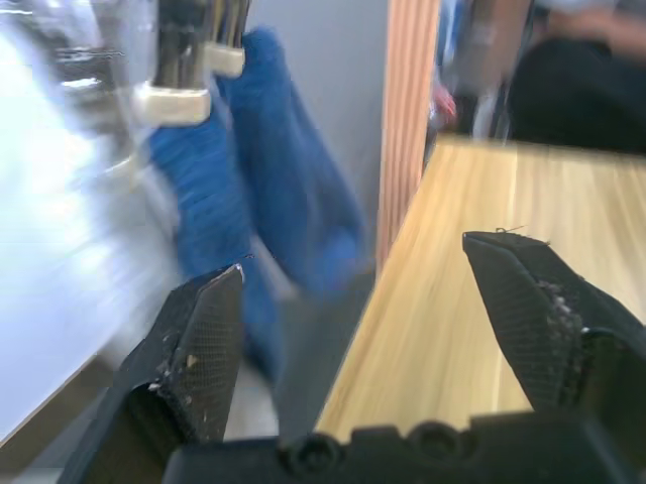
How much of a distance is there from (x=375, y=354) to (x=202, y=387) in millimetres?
198

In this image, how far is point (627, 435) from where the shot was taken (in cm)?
6.3

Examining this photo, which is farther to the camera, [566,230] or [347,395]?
[566,230]

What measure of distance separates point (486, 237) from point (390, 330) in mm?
188

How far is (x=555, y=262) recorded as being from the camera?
78mm

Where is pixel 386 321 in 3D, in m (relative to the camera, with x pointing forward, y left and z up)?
(0.281, -0.040, -0.058)

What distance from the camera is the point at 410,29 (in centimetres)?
37.5

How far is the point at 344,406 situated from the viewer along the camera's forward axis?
0.226 metres

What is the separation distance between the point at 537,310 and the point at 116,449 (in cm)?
7.3

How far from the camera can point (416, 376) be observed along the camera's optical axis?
0.246 meters

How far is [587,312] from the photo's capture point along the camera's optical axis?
0.066 metres

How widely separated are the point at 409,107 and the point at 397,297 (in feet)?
0.705

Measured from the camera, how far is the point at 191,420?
66mm

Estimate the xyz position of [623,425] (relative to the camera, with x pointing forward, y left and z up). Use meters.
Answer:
(0.063, -0.047, -0.030)

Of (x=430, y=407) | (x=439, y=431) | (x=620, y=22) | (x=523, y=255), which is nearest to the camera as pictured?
(x=439, y=431)

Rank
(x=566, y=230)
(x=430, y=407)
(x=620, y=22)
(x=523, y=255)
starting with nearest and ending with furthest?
(x=523, y=255) → (x=430, y=407) → (x=566, y=230) → (x=620, y=22)

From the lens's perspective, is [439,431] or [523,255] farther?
[523,255]

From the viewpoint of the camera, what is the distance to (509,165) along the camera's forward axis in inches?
18.45

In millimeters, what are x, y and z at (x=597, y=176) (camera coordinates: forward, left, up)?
(453, -304, 71)

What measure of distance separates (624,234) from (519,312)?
1.259 ft

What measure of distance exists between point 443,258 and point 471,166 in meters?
0.178

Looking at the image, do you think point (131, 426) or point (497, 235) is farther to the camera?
point (497, 235)

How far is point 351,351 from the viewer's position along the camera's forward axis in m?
0.259
